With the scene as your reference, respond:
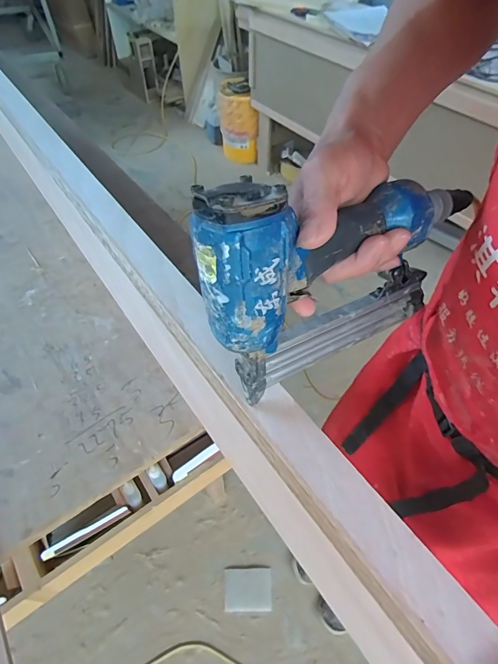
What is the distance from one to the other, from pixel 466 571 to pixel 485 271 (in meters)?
0.391

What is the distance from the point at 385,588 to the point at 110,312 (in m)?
0.496

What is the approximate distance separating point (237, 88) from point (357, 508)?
2601 millimetres

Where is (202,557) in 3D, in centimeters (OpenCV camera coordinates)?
(-12.7, 61.5, 106.9)

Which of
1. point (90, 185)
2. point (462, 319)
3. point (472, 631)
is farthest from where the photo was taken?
point (90, 185)

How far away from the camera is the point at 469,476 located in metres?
0.393

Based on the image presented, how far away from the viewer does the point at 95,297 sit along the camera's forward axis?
616mm

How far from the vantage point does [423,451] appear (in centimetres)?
46.6

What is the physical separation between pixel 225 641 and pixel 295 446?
3.040ft

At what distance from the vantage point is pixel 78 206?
0.533 meters

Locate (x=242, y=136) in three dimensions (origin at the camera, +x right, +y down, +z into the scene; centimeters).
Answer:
(-3.7, -117.8, 235.6)

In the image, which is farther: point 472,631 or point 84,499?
point 84,499

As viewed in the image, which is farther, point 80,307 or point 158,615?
point 158,615

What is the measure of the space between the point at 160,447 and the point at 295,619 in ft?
2.611

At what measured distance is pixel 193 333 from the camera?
0.378 meters

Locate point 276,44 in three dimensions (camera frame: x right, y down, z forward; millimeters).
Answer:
(137, -1417, 1927)

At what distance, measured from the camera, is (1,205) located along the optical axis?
77.9 centimetres

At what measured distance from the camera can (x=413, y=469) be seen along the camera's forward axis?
1.590 feet

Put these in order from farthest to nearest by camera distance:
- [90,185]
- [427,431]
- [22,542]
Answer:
[90,185], [427,431], [22,542]

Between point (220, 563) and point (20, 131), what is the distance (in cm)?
109.8

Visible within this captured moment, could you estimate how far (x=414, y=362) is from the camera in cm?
49.3

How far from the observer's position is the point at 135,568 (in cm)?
104.8

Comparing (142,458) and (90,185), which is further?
(90,185)
